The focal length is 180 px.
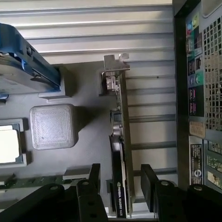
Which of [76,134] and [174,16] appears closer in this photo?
[76,134]

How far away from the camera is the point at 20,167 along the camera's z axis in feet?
0.822

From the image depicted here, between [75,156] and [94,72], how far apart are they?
0.399 feet

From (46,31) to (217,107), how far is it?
0.787 ft

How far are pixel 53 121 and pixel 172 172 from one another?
0.694ft

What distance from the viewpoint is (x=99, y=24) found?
0.260m

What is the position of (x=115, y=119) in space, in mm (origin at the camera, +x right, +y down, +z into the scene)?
(5, 9, 185)

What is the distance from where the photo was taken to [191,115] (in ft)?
0.788

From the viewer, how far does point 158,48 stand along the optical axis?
262 millimetres

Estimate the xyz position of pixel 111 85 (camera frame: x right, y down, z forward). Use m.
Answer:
(0.000, -0.026, 0.182)

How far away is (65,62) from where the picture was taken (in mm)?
259

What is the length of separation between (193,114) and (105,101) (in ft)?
0.383

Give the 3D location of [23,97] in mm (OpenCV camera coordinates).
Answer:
(-123, -18, 252)

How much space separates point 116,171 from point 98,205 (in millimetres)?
104

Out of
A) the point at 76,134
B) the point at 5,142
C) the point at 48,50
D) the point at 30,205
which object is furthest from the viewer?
the point at 48,50

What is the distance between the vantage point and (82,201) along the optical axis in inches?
3.33

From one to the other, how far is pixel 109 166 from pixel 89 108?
0.088 meters

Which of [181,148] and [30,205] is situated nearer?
[30,205]

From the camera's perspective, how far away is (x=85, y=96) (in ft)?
0.839

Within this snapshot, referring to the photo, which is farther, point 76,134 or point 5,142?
point 5,142

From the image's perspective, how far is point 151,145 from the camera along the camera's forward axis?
0.264 m

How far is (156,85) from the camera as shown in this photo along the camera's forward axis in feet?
0.864

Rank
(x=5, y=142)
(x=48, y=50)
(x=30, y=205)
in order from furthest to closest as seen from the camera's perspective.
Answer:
(x=48, y=50), (x=5, y=142), (x=30, y=205)
